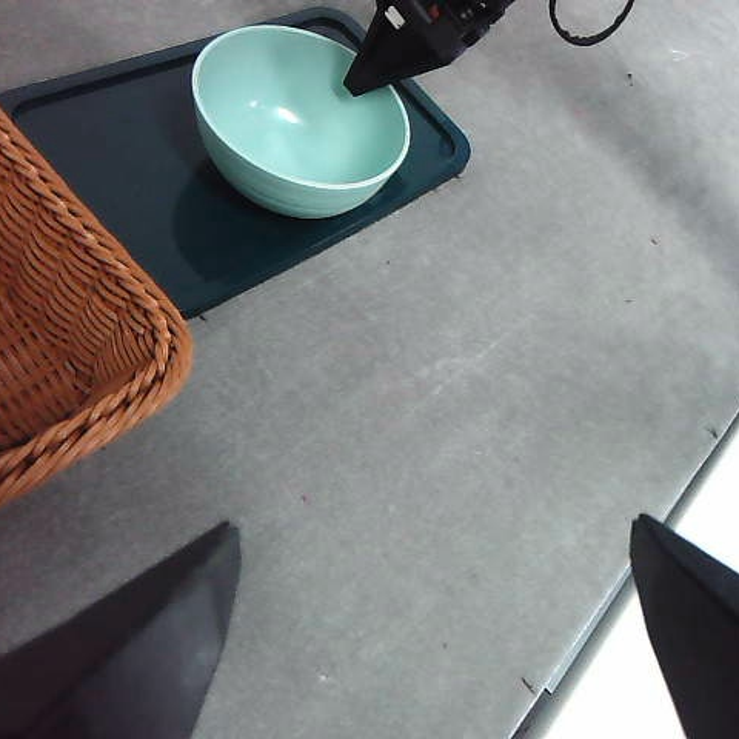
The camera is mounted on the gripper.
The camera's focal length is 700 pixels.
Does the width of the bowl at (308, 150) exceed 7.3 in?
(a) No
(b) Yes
a

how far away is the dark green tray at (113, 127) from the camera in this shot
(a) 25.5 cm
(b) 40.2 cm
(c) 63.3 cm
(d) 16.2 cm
b

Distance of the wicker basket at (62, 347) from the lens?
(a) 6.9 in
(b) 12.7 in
b

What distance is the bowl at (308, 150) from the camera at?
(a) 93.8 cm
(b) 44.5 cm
b

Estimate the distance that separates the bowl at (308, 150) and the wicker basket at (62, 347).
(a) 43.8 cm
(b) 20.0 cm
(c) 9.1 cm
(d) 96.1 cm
b

